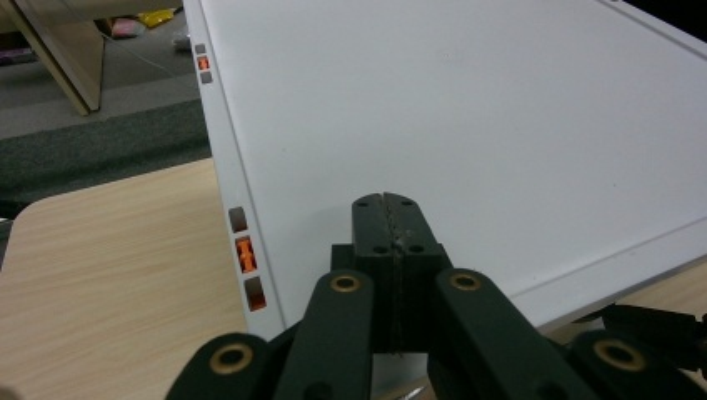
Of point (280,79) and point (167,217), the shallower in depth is point (280,79).
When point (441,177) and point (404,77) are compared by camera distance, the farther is point (404,77).
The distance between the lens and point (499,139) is 132 mm.
